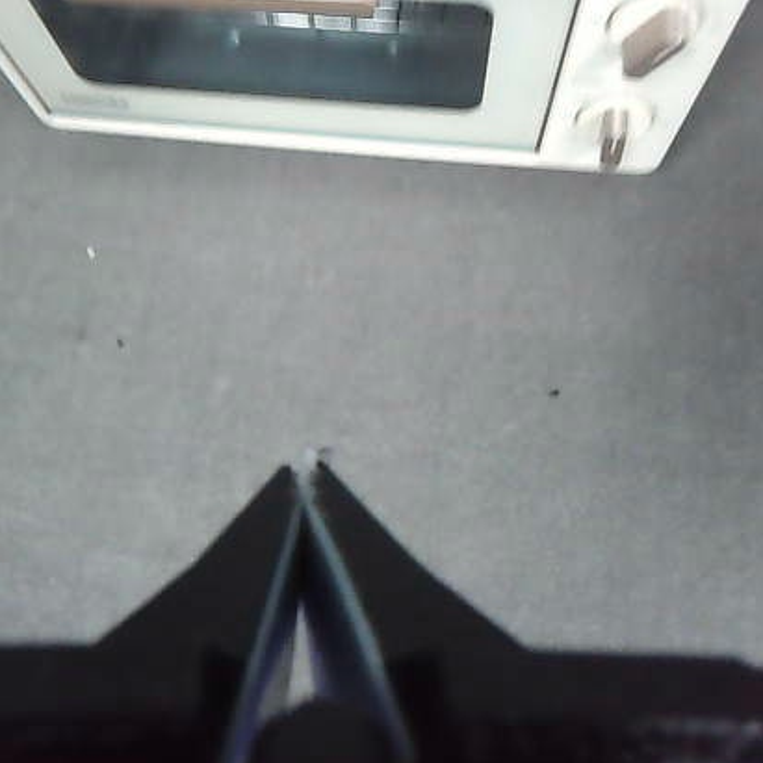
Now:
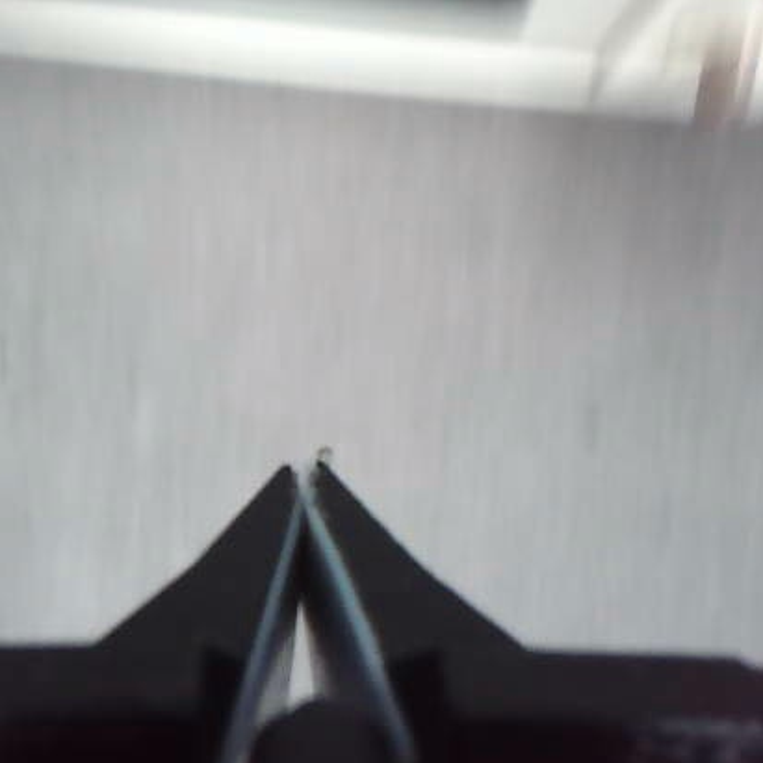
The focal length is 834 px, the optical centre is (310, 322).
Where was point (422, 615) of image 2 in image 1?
on the gripper
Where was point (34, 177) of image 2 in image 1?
[150, 229]
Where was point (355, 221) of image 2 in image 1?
[376, 258]
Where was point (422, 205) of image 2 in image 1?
[424, 247]
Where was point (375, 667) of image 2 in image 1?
on the gripper
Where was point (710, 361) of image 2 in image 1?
[638, 354]
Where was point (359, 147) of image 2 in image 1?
[379, 209]
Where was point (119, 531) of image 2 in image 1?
[193, 478]
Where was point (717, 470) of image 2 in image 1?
[649, 434]
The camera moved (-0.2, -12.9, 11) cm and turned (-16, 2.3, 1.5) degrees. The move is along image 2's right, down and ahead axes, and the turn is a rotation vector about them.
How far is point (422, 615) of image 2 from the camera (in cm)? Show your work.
In image 1: it moves with the camera, so can't triangulate
Depth by eye ≈ 8.5 cm
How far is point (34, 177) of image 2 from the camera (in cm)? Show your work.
In image 1: (150, 229)
Lens distortion: small
Corrected for the turn = (150, 229) rotated by (16, -2.3, -1.5) degrees = (96, -18)
Disparity in y = -18 − 177 = -195 px
Pixels from centre = -18 − 322 = -340 px
Depth = (focal length × move down − pixels from centre × move ahead) / disparity = (834 × (-12.9) − (-340) × 11) / (-195) = (-10758.6 − (-3740)) / (-195) = -7018.6 / (-195) = 36.0 cm
